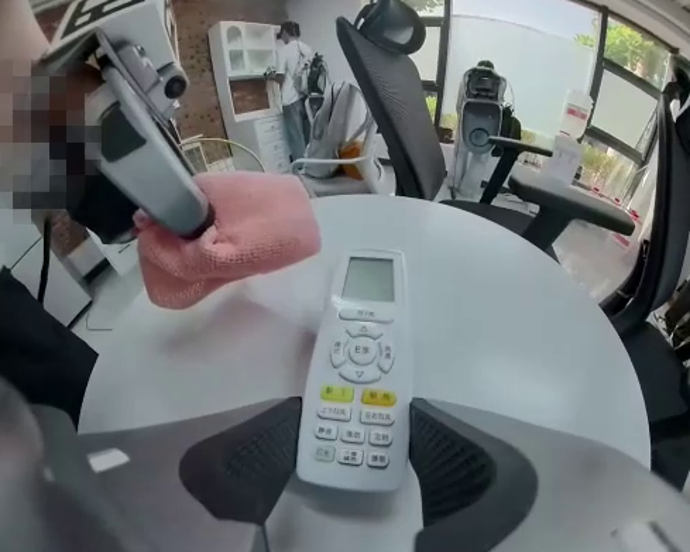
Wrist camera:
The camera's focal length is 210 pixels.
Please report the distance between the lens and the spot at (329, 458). 6.9 centimeters
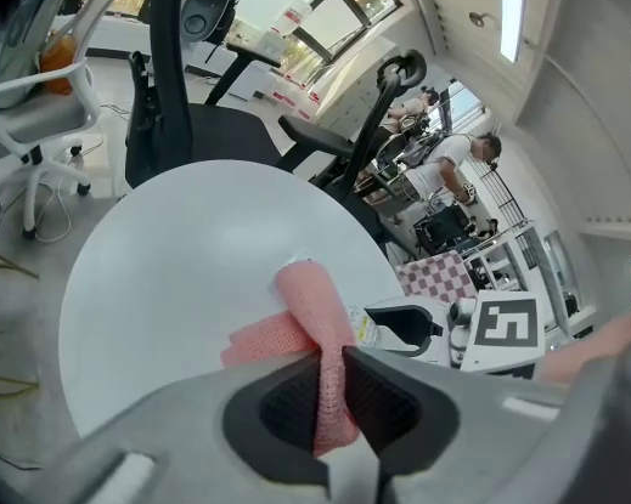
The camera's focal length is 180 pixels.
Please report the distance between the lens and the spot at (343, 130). 273.7 centimeters
